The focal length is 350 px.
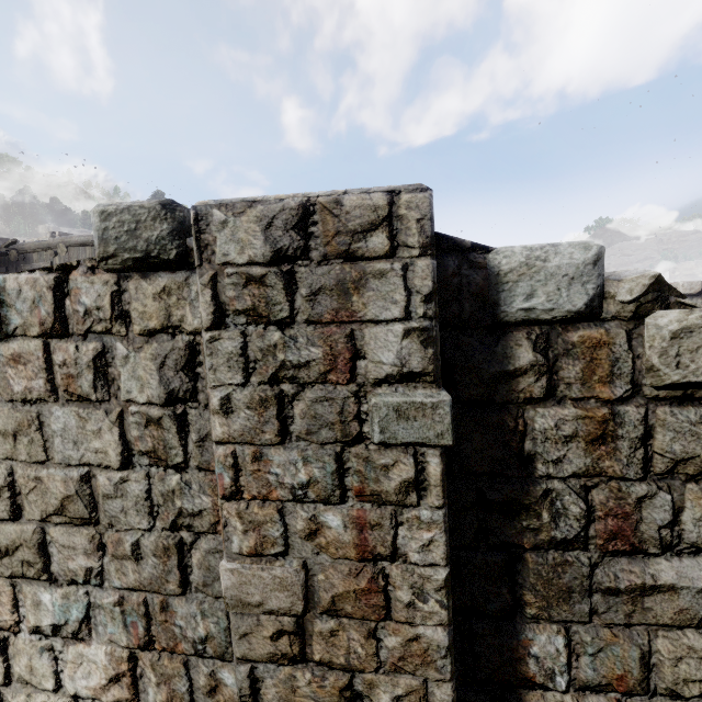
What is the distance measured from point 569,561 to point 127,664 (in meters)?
3.30

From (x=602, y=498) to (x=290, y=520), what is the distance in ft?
6.21

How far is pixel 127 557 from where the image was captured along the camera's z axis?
2.60 metres

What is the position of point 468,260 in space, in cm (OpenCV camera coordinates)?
(71, -55, 212)

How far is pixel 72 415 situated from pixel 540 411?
3215 mm

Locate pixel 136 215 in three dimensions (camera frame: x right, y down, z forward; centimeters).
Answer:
(-141, -89, 231)

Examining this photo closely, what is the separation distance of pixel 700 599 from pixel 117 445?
12.8 feet

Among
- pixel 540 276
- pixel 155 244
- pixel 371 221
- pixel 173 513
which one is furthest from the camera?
pixel 173 513

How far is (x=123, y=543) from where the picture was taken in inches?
102

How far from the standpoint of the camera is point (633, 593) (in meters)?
2.17

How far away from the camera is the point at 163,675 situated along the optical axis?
265 cm

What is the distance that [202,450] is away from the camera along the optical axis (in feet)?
8.04

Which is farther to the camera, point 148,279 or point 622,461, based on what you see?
point 148,279

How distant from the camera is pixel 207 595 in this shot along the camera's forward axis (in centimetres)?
254

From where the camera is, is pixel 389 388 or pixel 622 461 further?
pixel 622 461

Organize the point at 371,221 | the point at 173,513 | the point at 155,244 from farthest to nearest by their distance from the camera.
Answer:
the point at 173,513, the point at 155,244, the point at 371,221

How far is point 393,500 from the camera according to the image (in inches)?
74.7

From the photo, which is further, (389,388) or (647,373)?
(647,373)

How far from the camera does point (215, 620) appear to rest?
255cm

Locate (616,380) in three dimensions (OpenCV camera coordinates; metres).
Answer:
(1.58, 0.17, 2.08)

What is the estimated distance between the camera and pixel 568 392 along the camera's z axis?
2121 millimetres

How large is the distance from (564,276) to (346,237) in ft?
4.22

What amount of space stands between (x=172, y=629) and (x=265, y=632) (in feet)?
3.51
